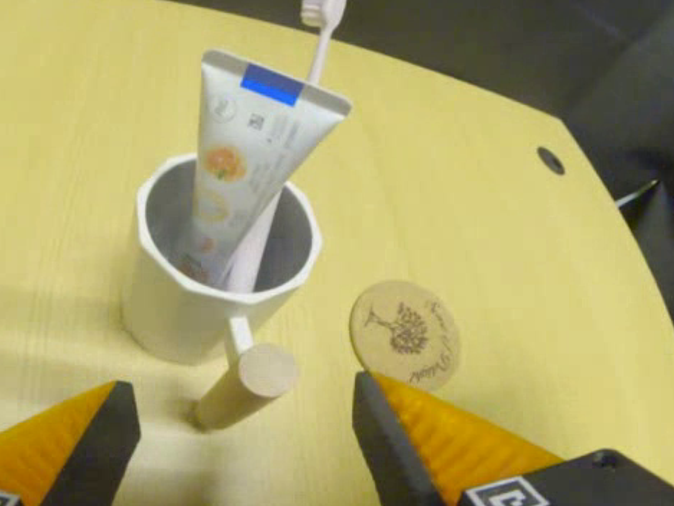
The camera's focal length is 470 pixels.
Order the spot at <114, 420> and the coaster at <404, 335> by distance to the camera: which is closest?
the spot at <114, 420>

camera to the white cup at <191, 298> distance pls
18.7 cm

30 cm — is the spot at <607, 30> closer than that to the camera? Write 1 for yes and 0 for no.
0

How far from the camera would you say the spot at <390, 396> is?
14.3 cm

Judge whether the spot at <270, 496> lies more than 41 cm away from the camera. Write 1 for yes and 0 for no.
0

